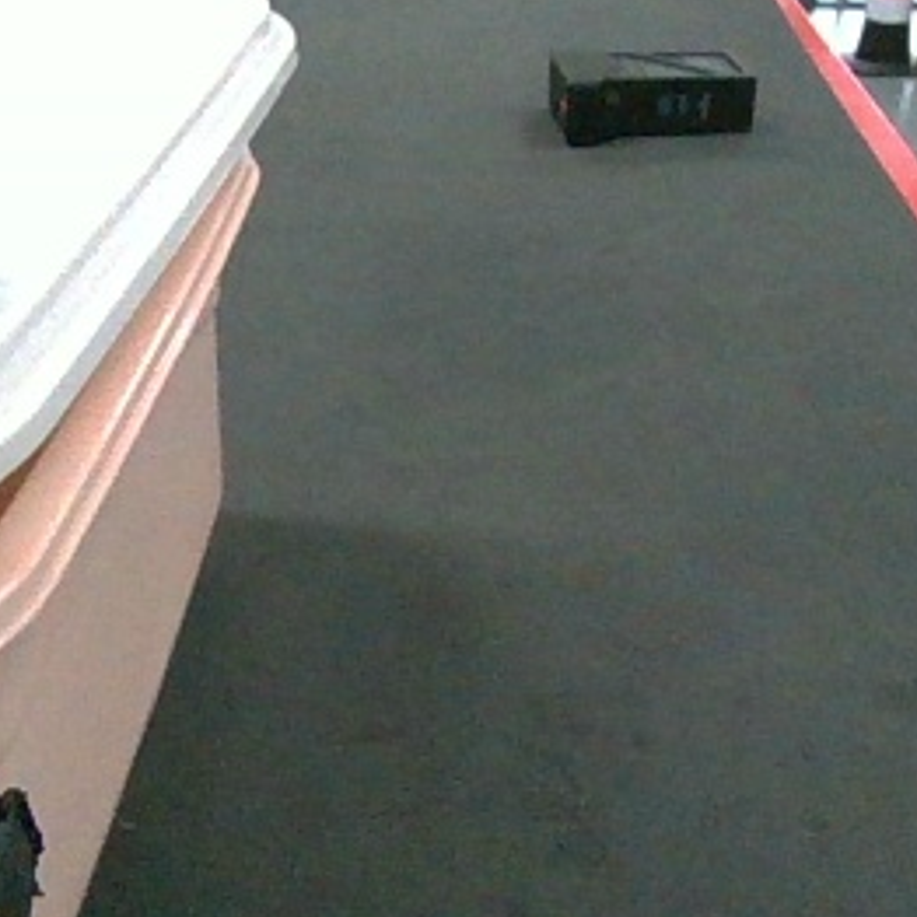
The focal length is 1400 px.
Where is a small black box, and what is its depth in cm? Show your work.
Position in the image: (673, 92)
Opposite edges: (551, 100), (753, 95)
Span in the image = √((753 − 551)² + (100 − 95)²) = 202 px
True span ≈ 14.7 cm
Distance from the camera = focal length × true span / span in the image = 1400 × 14.7 / 202 = 101.9 cm
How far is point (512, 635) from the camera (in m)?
0.487
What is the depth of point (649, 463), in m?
0.596
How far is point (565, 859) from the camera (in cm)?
39.6
